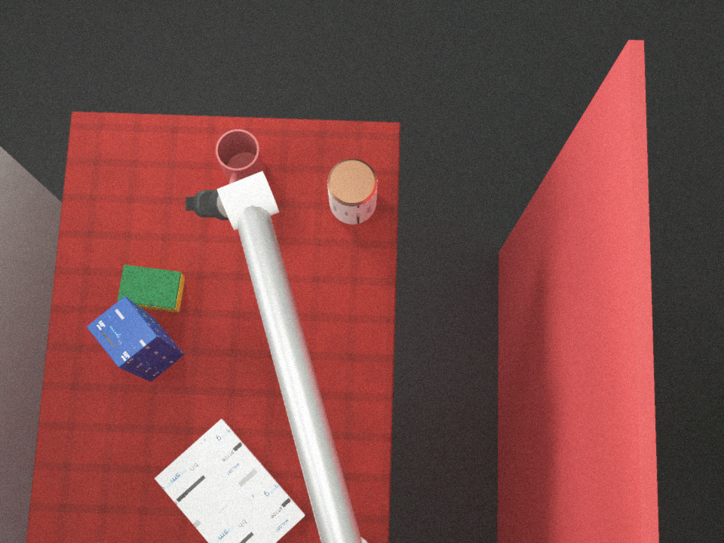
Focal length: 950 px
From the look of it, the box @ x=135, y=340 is 4.1 feet from the camera.
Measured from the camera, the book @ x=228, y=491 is 4.6 feet away.
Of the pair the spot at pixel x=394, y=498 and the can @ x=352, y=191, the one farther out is the spot at pixel x=394, y=498.
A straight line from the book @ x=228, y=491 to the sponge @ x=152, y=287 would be 1.1 feet long.
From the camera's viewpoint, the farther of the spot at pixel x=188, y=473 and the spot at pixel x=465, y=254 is the spot at pixel x=465, y=254.
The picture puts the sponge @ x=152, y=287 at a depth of 4.7 feet.
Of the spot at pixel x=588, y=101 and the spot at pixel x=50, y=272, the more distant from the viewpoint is the spot at pixel x=588, y=101.
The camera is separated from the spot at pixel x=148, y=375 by 4.6 feet.
